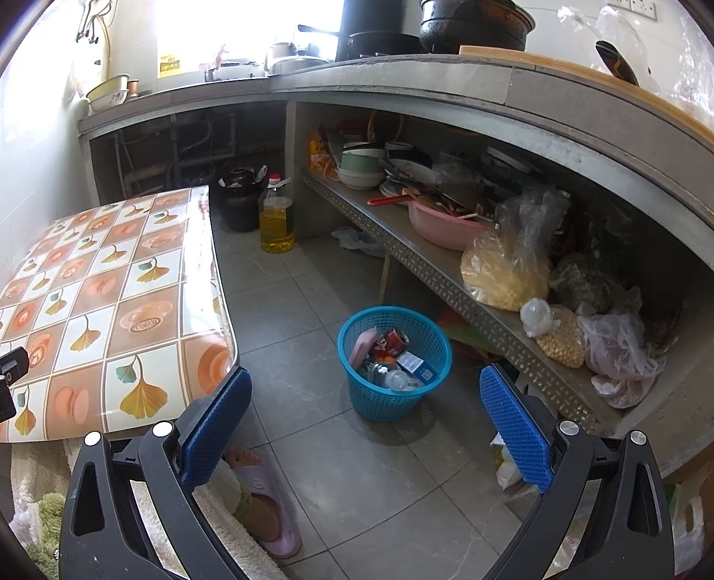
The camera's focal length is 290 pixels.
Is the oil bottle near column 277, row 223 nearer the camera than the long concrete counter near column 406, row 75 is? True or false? false
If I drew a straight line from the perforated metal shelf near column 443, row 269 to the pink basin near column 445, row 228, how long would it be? roughly 0.096 m
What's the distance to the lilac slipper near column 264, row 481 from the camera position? 0.472 m or so.
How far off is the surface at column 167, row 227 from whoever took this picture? Around 0.420 m.
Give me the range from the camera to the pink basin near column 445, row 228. Somewhere near 0.598 m.
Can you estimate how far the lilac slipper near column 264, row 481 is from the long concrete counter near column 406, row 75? Somewhere around 0.816 m.
